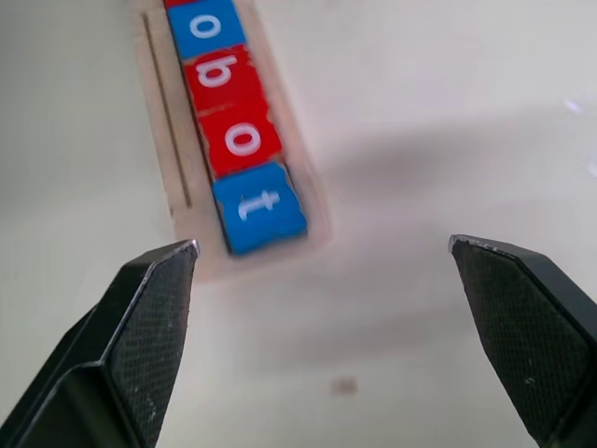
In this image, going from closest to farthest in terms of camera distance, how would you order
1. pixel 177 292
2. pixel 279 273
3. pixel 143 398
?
pixel 143 398 → pixel 177 292 → pixel 279 273

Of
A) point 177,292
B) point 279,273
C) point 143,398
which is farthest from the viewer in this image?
point 279,273

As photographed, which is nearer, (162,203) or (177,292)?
(177,292)

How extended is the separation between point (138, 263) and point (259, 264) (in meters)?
0.07

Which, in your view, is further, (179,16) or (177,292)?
(179,16)

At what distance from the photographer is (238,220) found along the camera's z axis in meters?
0.15

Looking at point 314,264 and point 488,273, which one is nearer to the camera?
point 488,273

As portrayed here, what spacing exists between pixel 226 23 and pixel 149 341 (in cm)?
15.5

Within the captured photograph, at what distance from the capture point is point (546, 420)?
2.58 inches

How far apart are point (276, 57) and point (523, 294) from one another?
0.488 ft

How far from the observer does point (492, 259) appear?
83 mm

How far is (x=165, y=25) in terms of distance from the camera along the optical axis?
0.18m

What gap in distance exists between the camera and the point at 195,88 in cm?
16.0

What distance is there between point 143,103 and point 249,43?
0.186 feet

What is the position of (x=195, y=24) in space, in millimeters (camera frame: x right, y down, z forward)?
(-46, -93, 171)

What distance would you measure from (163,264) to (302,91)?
12.1cm

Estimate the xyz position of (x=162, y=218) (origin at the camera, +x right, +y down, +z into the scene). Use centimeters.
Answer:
(-5.5, -0.2, 15.3)

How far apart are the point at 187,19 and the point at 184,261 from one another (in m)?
0.13

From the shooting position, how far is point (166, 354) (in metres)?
0.08

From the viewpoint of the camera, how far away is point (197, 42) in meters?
0.17

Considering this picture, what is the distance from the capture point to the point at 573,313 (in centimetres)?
6.1

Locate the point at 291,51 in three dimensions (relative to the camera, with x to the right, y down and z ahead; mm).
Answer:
(-1, -83, 177)

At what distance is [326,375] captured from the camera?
12.8 cm
